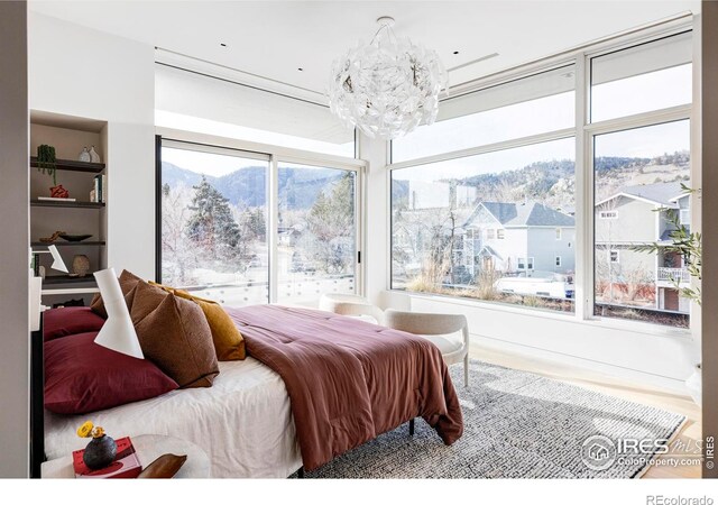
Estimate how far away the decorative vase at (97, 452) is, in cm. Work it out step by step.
Opposite edges: (101, 434), (101, 469)
Actual size ~ 9.5 cm
Size in the image = 469 - 434 = 35 px
Focal length ~ 400 px
Depth = focal length * actual size / size in the image = 400 * 9.5 / 35 = 108.6 cm
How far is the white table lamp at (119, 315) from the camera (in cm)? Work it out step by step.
Opposite edges: (106, 268), (135, 358)
Actual size ~ 28.3 cm
Size in the image = sqrt((135 - 106)**2 + (358 - 268)**2) = 95 px
Depth = focal length * actual size / size in the image = 400 * 28.3 / 95 = 119.2 cm
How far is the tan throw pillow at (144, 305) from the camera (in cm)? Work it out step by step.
Opposite edges: (164, 290), (132, 322)
Actual size ~ 22.1 cm
Size in the image = sqrt((164 - 132)**2 + (322 - 290)**2) = 45 px
Depth = focal length * actual size / size in the image = 400 * 22.1 / 45 = 196.4 cm
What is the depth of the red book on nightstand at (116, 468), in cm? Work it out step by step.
Opposite edges: (73, 472), (137, 456)
Actual size ~ 18.4 cm
Size in the image = sqrt((137 - 73)**2 + (472 - 456)**2) = 66 px
Depth = focal length * actual size / size in the image = 400 * 18.4 / 66 = 111.5 cm
